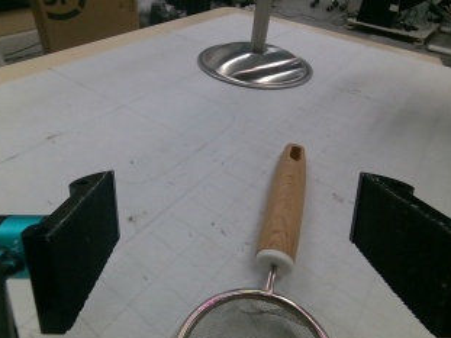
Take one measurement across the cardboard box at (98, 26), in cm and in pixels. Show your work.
Actual span ≈ 53.0 cm
Edge pixels: (36, 26), (138, 26)
Apparent span = 138 − 36 = 102 px
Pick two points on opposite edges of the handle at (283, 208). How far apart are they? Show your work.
Actual span ≈ 2.1 cm
Edge pixels: (267, 205), (301, 212)
Apparent span = √((301 − 267)² + (212 − 205)²) = 35 px
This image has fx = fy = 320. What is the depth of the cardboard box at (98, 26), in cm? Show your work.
Depth = focal length × actual span ÷ apparent span = 320 × 53.0 ÷ 102 = 166.3 cm
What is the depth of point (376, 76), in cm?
41.2
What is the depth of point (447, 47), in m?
2.48
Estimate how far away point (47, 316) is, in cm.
6.9
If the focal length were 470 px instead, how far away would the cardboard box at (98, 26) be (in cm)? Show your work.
Depth = focal length × actual span ÷ apparent span = 470 × 53.0 ÷ 102 = 244.2 cm
